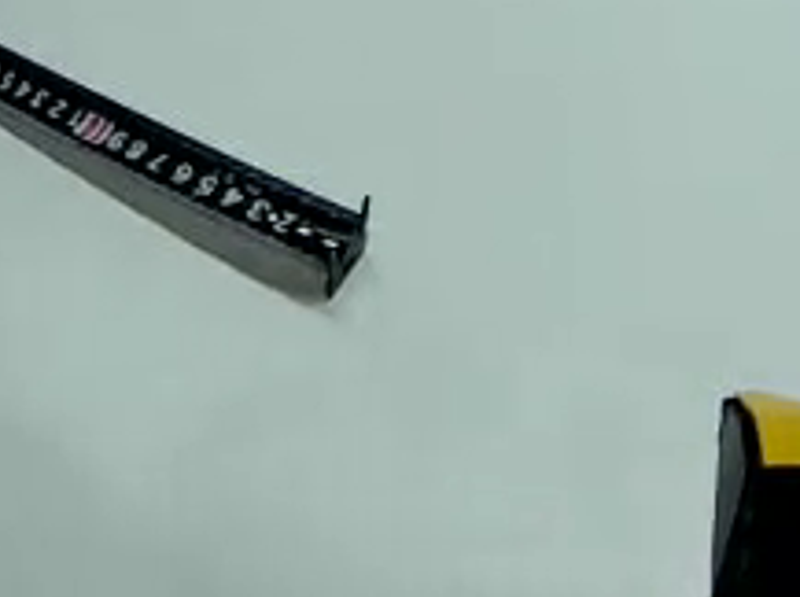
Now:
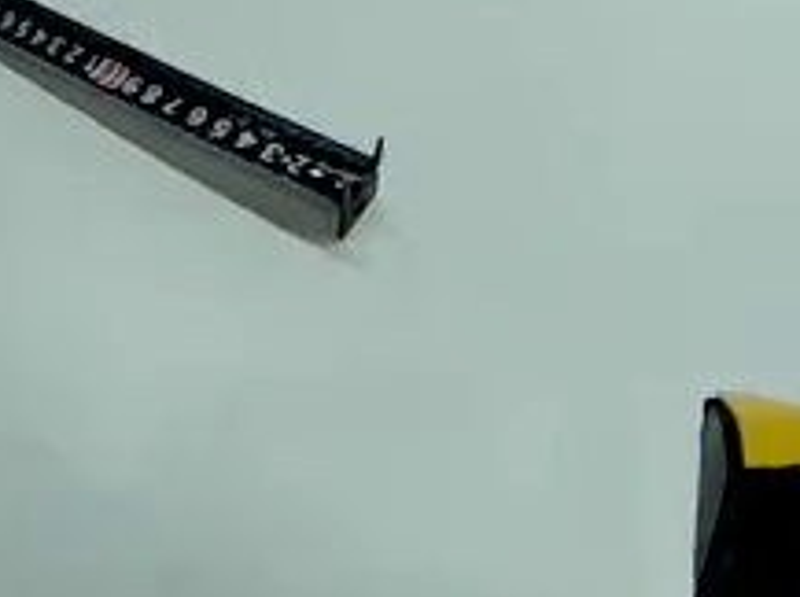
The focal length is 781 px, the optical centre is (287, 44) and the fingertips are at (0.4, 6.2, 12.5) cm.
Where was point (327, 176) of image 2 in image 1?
[314, 234]
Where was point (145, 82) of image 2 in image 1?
[130, 137]
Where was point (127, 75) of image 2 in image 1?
[111, 130]
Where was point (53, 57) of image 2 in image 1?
[37, 111]
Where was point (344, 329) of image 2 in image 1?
[334, 384]
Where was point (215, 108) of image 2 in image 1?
[201, 164]
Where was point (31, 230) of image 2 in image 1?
[18, 290]
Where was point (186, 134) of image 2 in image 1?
[171, 192]
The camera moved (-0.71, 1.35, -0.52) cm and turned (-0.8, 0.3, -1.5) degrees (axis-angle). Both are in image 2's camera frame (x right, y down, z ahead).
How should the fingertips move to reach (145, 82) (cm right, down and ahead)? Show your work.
Same point in image 1: (130, 137)
Lens distortion: small
Corrected for the turn = (130, 137) rotated by (0.8, -0.3, 1.5) degrees = (124, 122)
Shift in y = 122 − 82 = 40 px
Pixels from centre = 122 − 44 = 78 px
Depth = (focal length × move down − pixels from centre × move ahead) ÷ shift = (781 × 1.35 − 78 × (-0.52)) ÷ 40 = (1054.35 − (-40.56)) ÷ 40 = 1094.91 ÷ 40 = 27.4 cm
Right of the camera = (x − centre x) × depth ÷ focal length = (145 − 287) × 27.4 ÷ 781 = -5.0 cm
Down from the camera = (y − centre y) × depth ÷ focal length = (82 − 44) × 27.4 ÷ 781 = 1.3 cm
Offset = (right, down, depth) − fingertips = (-5.0, 1.3, 27.4) − (0.4, 6.2, 12.5) = (-5.4, -4.9, 14.9) cm
Is that point where the fingertips would close? no
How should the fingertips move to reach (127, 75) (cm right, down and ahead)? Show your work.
Same point in image 1: (111, 130)
Lens distortion: small
Corrected for the turn = (111, 130) rotated by (0.8, -0.3, 1.5) degrees = (105, 114)
Shift in y = 114 − 75 = 39 px
Pixels from centre = 114 − 44 = 70 px
Depth = (focal length × move down − pixels from centre × move ahead) ÷ shift = (781 × 1.35 − 70 × (-0.52)) ÷ 39 = (1054.35 − (-36.4)) ÷ 39 = 1090.75 ÷ 39 = 28.0 cm
Right of the camera = (x − centre x) × depth ÷ focal length = (127 − 287) × 28.0 ÷ 781 = -5.7 cm
Down from the camera = (y − centre y) × depth ÷ focal length = (75 − 44) × 28.0 ÷ 781 = 1.1 cm
Offset = (right, down, depth) − fingertips = (-5.7, 1.1, 28.0) − (0.4, 6.2, 12.5) = (-6.1, -5.1, 15.5) cm
Is that point where the fingertips would close? no
